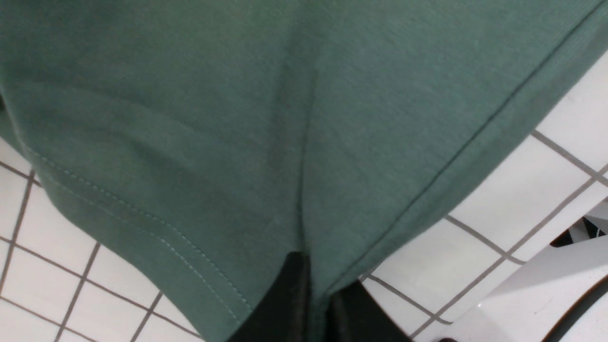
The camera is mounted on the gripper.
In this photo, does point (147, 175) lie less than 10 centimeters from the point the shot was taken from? No.
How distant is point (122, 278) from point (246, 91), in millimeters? Roughly 127 millimeters.
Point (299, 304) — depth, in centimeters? Roughly 8.7 centimeters.
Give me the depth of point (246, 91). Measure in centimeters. Roughly 15.6 centimeters.
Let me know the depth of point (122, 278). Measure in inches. Roughly 8.7 inches.
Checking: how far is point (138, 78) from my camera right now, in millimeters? Roughly 163 millimeters.
